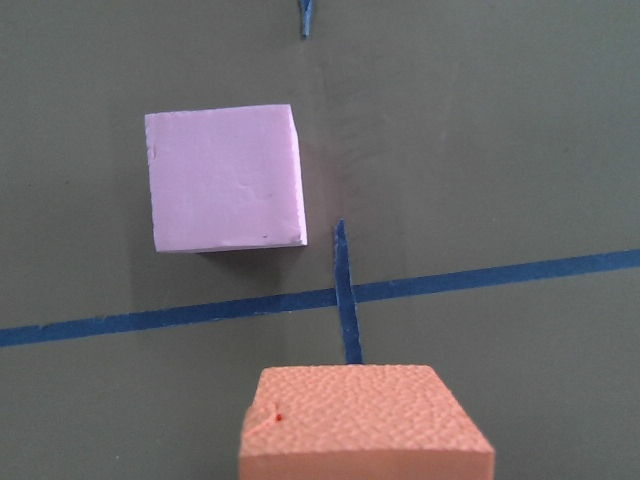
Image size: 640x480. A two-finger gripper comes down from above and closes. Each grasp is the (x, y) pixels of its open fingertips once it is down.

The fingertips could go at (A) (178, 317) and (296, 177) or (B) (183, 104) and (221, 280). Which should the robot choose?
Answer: B

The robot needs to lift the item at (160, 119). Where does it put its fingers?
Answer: [[144, 169], [324, 201]]

